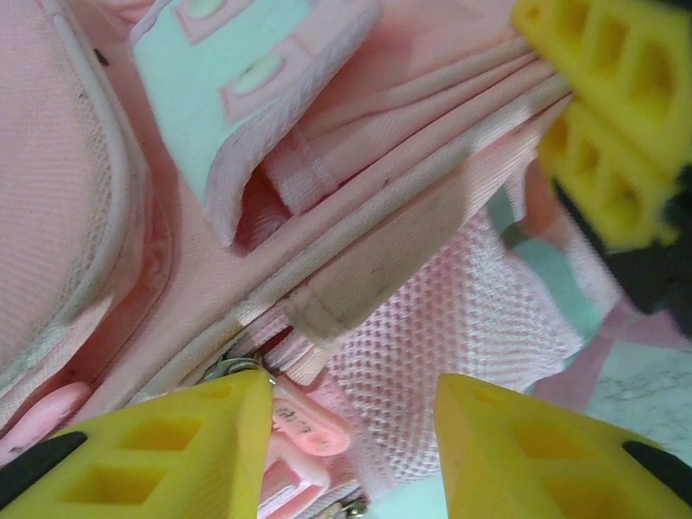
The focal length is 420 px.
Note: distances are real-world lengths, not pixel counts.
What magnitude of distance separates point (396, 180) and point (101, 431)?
6.8 centimetres

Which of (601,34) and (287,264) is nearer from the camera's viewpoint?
(601,34)

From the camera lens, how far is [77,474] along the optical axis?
0.178 feet

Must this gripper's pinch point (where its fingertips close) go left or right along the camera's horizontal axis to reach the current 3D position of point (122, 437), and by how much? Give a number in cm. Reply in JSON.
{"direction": "left", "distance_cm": 3.4}

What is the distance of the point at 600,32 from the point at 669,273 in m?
0.038

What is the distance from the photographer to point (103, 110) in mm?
117

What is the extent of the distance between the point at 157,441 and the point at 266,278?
0.117ft

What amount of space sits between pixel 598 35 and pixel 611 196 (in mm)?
26

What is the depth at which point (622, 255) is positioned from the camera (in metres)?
0.074

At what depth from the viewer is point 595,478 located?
5.6cm

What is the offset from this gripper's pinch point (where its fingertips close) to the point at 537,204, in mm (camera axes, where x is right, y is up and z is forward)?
(50, 44, 16)

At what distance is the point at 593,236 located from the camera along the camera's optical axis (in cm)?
8.1

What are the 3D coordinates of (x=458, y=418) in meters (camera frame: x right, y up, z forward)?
(0.019, -0.027, 0.071)

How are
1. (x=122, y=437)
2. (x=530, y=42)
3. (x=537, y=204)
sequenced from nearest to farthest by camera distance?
(x=122, y=437) < (x=530, y=42) < (x=537, y=204)

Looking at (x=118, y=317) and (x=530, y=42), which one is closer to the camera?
(x=530, y=42)

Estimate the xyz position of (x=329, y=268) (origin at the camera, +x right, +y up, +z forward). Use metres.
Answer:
(-0.003, -0.002, 0.090)

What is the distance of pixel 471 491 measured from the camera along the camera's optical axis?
0.064 metres

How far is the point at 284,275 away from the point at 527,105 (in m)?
0.061

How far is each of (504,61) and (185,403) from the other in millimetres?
93

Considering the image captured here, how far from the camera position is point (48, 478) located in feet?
0.175

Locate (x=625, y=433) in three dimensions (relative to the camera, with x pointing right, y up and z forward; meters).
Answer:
(0.043, -0.027, 0.064)

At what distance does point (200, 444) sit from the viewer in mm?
61

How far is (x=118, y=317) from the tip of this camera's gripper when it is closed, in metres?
0.066

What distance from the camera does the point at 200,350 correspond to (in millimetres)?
89

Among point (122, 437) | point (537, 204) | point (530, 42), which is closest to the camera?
point (122, 437)

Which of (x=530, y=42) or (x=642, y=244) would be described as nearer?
(x=642, y=244)
